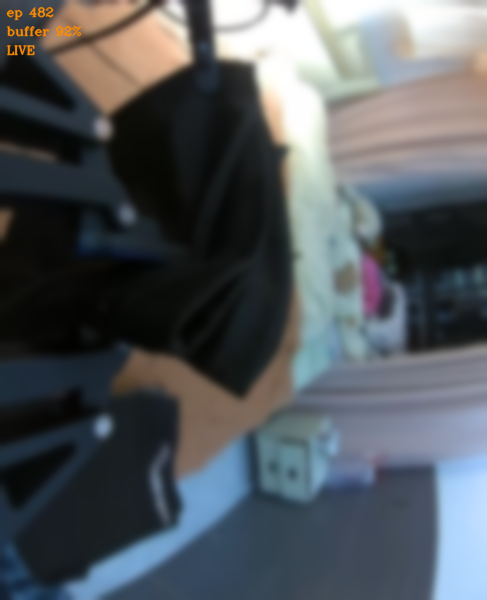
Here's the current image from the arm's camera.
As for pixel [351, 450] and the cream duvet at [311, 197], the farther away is pixel [351, 450].
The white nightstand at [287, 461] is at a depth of 1.41 metres.
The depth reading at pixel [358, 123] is 1.67 metres.
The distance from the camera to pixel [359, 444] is 1.54 metres.
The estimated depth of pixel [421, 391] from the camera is 1.38 metres.
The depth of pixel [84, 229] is 0.07 metres.
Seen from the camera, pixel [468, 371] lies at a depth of 1.25 metres.
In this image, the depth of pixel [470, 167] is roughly 1.25 metres.
